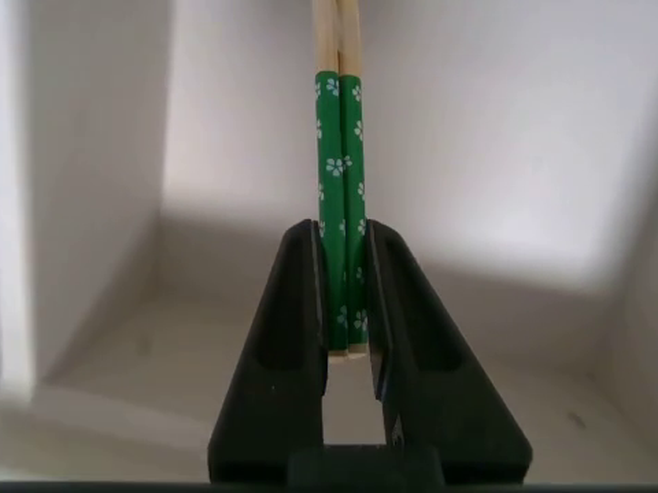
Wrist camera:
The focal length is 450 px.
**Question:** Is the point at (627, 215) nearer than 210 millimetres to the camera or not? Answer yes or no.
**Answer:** No

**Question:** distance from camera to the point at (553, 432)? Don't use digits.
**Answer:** Two hundred seventy-five millimetres

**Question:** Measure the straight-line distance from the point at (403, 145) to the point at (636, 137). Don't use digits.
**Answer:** One hundred forty-one millimetres

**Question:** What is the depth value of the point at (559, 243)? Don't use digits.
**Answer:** Three hundred fourteen millimetres

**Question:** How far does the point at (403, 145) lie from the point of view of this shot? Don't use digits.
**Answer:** Two hundred ninety-seven millimetres

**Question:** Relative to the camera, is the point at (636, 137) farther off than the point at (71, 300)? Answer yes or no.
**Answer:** Yes

